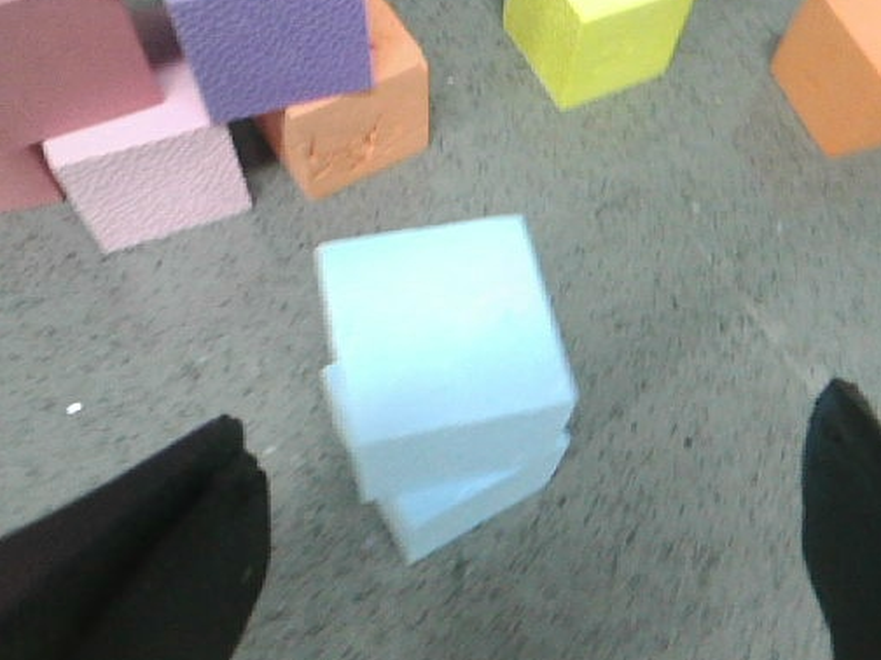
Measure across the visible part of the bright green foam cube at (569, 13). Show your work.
Physical size: about 9.0 cm
Opposite edges: (504, 13), (687, 13)
Size in the image = 687 - 504 = 183 px
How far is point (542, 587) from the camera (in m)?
0.31
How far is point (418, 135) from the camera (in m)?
0.38
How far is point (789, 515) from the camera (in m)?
0.34
